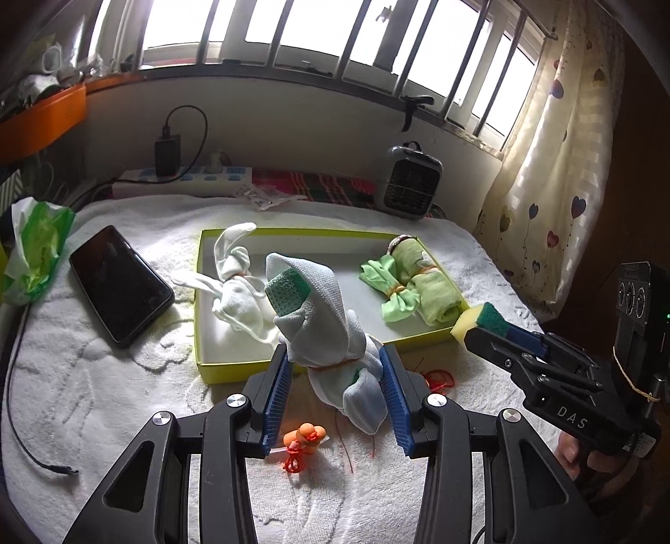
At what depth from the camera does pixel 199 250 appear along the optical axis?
21.7 cm

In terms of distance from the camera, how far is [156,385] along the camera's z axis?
155 mm

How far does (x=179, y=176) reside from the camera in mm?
324

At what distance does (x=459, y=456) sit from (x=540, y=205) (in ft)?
2.46

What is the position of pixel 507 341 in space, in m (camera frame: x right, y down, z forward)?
(0.113, 0.037, 0.139)

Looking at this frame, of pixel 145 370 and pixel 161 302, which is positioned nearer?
pixel 145 370

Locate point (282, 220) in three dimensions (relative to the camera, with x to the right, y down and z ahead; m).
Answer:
(-0.070, -0.087, 0.336)

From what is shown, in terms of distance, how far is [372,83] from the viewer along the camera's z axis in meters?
0.43

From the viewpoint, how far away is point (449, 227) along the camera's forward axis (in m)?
0.51

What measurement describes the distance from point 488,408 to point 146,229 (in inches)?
18.00

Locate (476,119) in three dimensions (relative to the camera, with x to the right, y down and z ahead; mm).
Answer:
(424, -493, 567)

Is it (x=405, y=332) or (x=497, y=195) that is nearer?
(x=405, y=332)

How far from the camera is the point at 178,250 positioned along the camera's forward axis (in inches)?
9.63

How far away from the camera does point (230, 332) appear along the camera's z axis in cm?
20.2

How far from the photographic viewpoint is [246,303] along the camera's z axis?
0.19 meters

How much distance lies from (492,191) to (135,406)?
2.810 feet

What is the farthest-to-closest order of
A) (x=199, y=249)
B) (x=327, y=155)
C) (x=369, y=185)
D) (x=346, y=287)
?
(x=369, y=185)
(x=327, y=155)
(x=346, y=287)
(x=199, y=249)

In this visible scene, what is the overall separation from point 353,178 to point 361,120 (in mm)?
139

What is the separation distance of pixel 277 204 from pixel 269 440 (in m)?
0.33

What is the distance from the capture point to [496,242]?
2.067ft

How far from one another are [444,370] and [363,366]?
178 mm

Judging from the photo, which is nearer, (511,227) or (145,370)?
(145,370)

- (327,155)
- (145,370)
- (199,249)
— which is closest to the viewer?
(145,370)
